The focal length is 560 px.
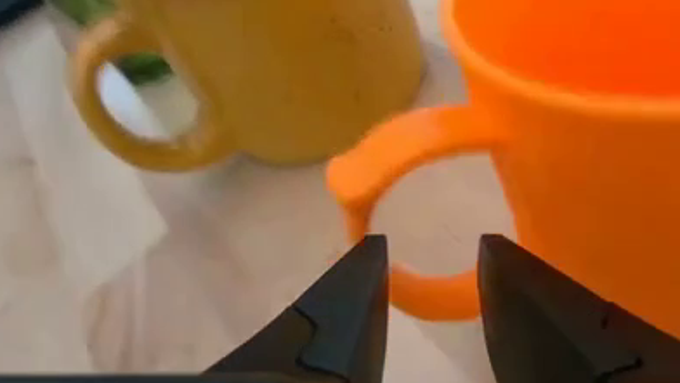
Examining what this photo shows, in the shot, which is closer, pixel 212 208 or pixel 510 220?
pixel 510 220

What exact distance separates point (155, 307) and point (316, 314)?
16.0 cm

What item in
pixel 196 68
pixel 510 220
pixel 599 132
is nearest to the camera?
pixel 599 132

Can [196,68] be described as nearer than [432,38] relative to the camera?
Yes

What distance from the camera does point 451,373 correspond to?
154 mm

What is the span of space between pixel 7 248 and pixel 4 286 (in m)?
0.027

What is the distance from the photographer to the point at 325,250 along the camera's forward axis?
7.94 inches

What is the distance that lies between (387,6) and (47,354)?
0.597ft

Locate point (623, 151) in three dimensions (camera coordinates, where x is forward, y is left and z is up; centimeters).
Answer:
(7.9, -4.2, 0.6)

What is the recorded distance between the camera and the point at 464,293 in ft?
0.415

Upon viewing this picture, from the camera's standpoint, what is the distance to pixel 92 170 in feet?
0.992

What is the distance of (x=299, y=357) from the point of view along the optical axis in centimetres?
6.3

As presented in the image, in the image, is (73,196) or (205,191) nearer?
(205,191)

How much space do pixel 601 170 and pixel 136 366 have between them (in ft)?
0.566

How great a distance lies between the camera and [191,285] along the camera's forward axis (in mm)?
217

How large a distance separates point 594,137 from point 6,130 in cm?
39.3

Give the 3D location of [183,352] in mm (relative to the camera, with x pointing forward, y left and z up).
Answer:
(198, 52, -54)

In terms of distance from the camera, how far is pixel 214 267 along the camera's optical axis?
21.9 cm

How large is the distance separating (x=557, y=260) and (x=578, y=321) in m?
0.046

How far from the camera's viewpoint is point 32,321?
0.242m

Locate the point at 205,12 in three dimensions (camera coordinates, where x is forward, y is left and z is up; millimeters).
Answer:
(178, 42, 56)

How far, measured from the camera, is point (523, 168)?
100 mm

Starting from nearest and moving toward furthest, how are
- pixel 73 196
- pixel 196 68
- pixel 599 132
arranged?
1. pixel 599 132
2. pixel 196 68
3. pixel 73 196
